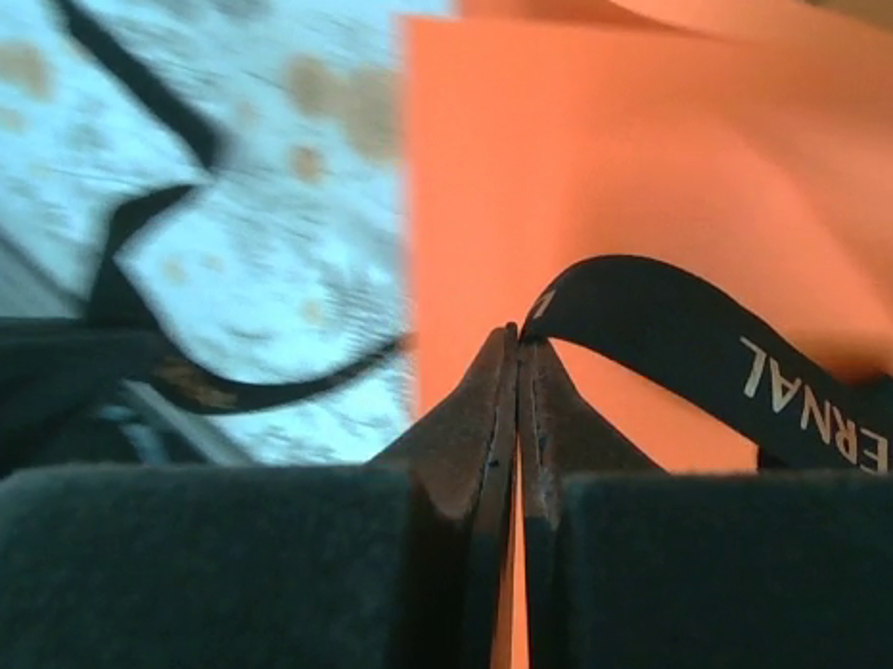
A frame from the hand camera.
With the camera's leftward direction counted as positive, is the sideways correction the gripper needs to line up with the narrow black fabric ribbon at <238, 395> positive or negative? Format: JSON -> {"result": "positive"}
Where, left or right, would the narrow black fabric ribbon at <238, 395> be in a top-bottom flipped copy of the picture? Format: JSON -> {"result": "left"}
